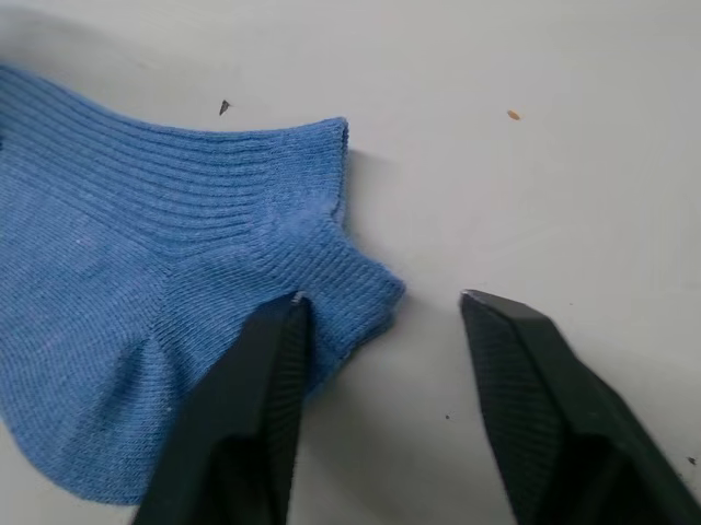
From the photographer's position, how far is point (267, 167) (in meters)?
0.107

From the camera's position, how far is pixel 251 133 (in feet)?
0.357

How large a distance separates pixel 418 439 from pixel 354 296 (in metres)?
0.034

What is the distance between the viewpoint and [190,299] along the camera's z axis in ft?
0.328

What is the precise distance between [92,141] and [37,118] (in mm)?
20

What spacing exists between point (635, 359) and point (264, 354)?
3.17 inches

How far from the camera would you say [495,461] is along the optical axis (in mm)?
79

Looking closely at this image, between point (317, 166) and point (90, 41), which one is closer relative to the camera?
point (317, 166)

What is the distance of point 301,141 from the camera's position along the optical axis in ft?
0.344

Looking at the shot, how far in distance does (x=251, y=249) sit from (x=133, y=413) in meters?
0.043

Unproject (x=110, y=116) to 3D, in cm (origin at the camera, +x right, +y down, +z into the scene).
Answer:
(-6.9, -4.1, 12.1)

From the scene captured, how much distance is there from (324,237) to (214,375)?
0.038 metres

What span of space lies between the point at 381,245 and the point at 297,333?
3.9 centimetres

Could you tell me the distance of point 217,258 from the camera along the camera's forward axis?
101 mm

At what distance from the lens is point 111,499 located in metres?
0.083

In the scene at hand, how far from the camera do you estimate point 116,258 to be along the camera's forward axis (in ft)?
0.362

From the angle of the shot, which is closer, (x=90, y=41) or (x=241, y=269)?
(x=241, y=269)

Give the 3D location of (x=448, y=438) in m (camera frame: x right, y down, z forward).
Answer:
(0.020, 0.038, 0.090)

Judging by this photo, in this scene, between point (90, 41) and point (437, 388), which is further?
point (90, 41)

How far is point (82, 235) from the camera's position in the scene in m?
0.115

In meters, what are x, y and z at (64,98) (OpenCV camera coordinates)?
(-0.085, -0.047, 0.124)
